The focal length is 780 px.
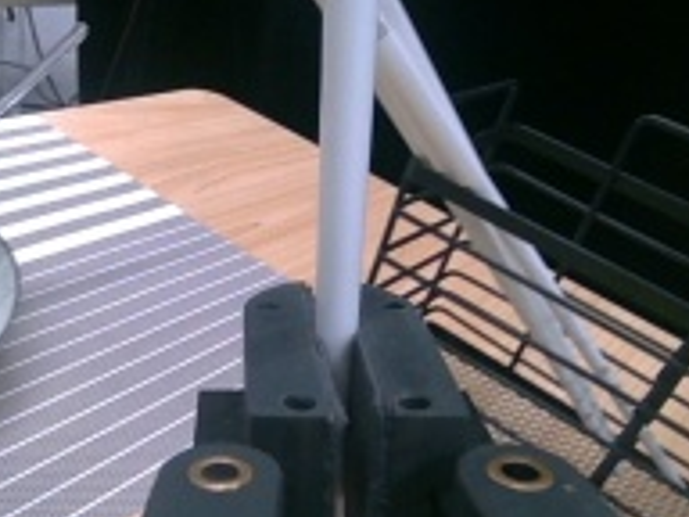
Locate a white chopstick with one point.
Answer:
[349,91]

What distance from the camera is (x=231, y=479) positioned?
69mm

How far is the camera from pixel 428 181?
25.1 centimetres

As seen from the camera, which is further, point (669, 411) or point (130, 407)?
point (669, 411)

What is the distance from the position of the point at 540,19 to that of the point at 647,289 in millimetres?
737

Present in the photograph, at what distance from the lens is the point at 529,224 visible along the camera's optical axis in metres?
0.235

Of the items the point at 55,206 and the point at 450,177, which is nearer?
the point at 450,177

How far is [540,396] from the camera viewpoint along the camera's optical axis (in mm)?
325

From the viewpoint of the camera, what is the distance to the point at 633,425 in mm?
248

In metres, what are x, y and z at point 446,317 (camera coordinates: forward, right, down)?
(0.427, 0.053, 0.032)

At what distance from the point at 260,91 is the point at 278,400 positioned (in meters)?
1.441

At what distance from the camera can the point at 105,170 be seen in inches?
18.55

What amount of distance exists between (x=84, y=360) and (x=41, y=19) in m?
1.777

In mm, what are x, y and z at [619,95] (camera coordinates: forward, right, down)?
(848, 276, -165)

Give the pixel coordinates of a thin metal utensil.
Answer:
(12, 95)

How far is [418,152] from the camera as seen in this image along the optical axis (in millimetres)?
249

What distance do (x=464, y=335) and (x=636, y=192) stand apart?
0.467 feet

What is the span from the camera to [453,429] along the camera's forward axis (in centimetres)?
7.7

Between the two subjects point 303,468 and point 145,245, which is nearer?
point 303,468
